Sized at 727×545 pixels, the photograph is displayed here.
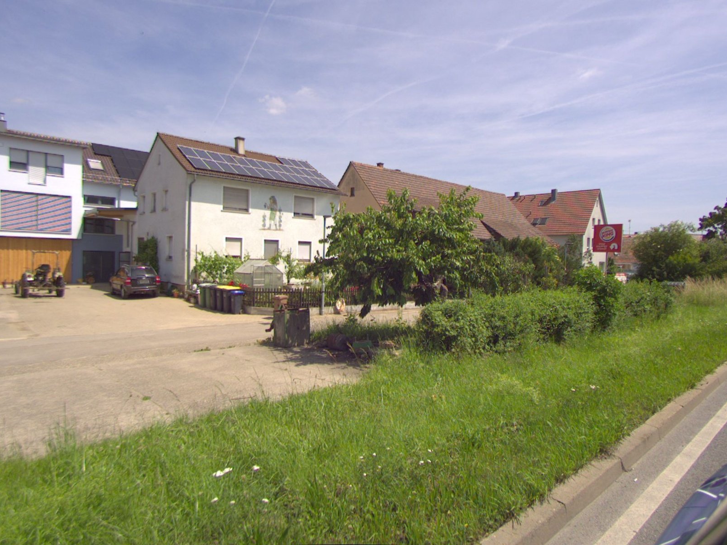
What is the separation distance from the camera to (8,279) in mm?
28140

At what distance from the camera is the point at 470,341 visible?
813cm

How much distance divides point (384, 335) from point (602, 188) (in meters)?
58.8

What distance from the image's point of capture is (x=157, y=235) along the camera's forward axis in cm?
2686

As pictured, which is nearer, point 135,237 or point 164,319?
point 164,319

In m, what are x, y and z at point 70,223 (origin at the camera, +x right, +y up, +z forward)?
(-19.96, 3.19, 30.01)

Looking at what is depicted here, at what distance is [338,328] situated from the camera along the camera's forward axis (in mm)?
12388

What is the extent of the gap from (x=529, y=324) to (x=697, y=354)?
9.55ft

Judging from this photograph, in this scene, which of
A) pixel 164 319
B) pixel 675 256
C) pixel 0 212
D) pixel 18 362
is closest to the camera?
pixel 18 362

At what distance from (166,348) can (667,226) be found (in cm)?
3338

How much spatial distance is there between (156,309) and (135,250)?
41.0ft

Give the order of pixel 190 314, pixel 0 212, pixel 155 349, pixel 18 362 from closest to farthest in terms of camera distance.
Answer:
pixel 18 362 → pixel 155 349 → pixel 190 314 → pixel 0 212

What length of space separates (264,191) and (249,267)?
6159 mm

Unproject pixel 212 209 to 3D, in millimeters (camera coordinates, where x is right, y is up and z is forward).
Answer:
(-8369, 3358, 24742)

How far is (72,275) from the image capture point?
101 feet

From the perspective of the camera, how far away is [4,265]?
91.7 ft

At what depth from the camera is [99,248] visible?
3168 cm

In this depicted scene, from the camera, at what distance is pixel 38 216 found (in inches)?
1136

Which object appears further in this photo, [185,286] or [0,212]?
[0,212]

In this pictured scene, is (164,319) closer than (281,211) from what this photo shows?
Yes

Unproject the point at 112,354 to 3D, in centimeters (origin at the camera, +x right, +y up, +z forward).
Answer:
(-581, -183, 1028)

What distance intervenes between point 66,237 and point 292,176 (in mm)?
15999

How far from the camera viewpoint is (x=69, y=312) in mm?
17819
